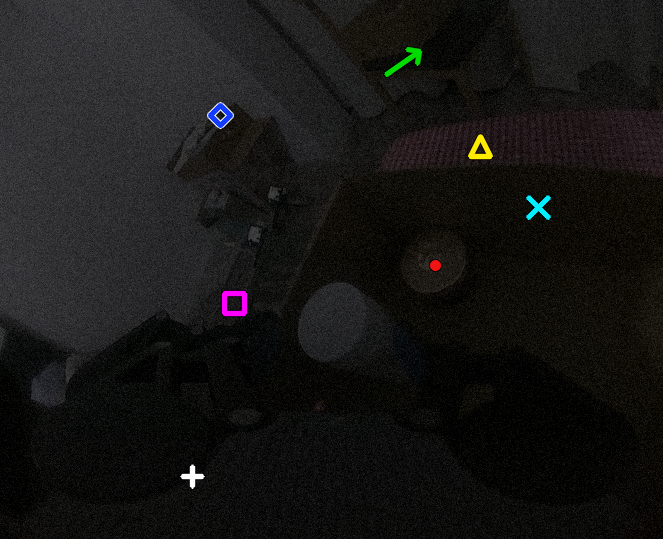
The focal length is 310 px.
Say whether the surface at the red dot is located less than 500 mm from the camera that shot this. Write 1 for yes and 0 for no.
1
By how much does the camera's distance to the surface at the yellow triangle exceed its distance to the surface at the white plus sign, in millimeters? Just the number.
309
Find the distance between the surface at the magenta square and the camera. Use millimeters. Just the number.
1350
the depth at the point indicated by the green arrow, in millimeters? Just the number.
633
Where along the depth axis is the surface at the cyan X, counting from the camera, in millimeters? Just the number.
184
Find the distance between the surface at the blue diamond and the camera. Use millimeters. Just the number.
1264
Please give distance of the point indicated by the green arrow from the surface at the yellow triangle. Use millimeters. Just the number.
467
